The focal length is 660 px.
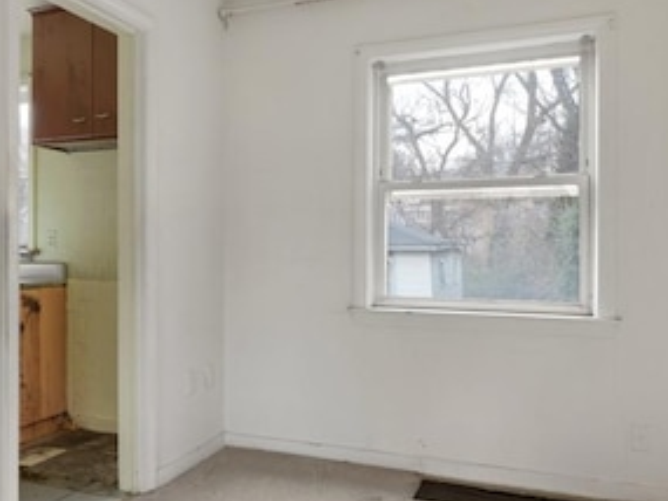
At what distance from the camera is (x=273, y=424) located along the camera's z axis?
345 centimetres

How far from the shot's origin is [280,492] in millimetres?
2893

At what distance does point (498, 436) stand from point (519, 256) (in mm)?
836

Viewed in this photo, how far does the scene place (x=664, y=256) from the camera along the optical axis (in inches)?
117

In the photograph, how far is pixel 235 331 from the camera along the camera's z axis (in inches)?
138

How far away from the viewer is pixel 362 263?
3340mm

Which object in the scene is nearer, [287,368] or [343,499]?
[343,499]

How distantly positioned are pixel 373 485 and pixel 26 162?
2864 mm

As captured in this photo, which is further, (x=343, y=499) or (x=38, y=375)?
(x=38, y=375)

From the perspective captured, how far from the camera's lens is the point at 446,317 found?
321 cm

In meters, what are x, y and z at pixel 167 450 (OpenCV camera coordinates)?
(-0.79, 0.94, 2.97)

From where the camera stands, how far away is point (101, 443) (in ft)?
11.6

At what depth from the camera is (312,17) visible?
3.41 metres

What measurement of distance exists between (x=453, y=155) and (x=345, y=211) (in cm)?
58

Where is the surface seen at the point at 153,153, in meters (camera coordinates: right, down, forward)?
(-0.82, -0.43, 2.85)

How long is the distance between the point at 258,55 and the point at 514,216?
60.2 inches

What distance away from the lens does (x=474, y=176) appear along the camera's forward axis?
10.8 feet

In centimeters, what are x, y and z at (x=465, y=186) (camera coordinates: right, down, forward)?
(60, -31, 327)

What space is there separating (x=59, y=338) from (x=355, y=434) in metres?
1.84

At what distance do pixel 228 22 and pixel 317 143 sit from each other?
0.85 metres

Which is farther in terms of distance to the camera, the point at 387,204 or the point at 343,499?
the point at 387,204
